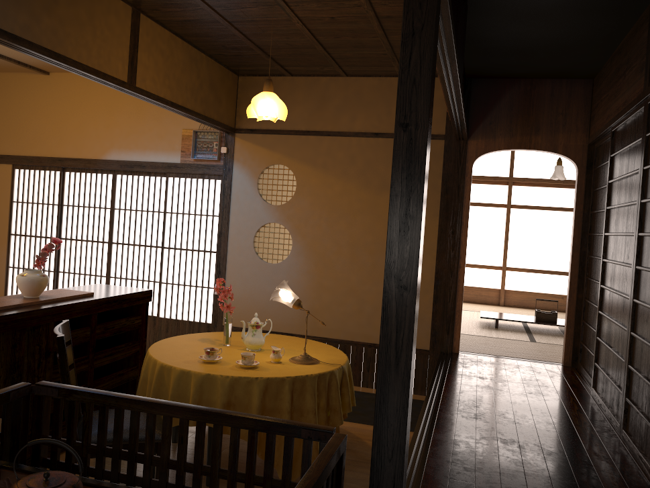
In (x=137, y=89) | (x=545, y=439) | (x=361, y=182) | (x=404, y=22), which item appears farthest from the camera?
(x=361, y=182)

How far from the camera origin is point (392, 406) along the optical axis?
186 centimetres

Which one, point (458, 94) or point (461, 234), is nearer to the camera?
point (458, 94)

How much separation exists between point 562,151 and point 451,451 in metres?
3.30

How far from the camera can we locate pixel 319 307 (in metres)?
5.96

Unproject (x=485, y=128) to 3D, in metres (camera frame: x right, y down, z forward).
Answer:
(1.49, -1.08, 5.52)

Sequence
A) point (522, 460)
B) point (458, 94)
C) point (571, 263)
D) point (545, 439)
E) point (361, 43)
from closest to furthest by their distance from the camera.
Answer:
1. point (522, 460)
2. point (545, 439)
3. point (458, 94)
4. point (361, 43)
5. point (571, 263)

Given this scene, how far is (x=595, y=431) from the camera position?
3.60m

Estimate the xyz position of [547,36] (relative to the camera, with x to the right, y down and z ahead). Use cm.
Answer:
(159, -149, 424)

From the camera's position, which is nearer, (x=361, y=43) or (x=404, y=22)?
(x=404, y=22)

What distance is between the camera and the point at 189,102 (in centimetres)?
518

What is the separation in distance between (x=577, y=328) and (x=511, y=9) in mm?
2957

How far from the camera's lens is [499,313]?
7735mm

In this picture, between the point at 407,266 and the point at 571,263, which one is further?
the point at 571,263

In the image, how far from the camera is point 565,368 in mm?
5290

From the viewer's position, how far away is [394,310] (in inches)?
73.0

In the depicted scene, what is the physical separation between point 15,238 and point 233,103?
3.09 m

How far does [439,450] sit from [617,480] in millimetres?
852

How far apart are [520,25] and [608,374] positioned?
244 cm

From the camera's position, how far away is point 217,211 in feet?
26.6

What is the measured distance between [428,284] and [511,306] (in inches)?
172

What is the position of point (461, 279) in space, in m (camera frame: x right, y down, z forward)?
(1.29, 0.33, 5.60)

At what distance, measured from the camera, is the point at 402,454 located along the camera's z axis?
6.09 ft
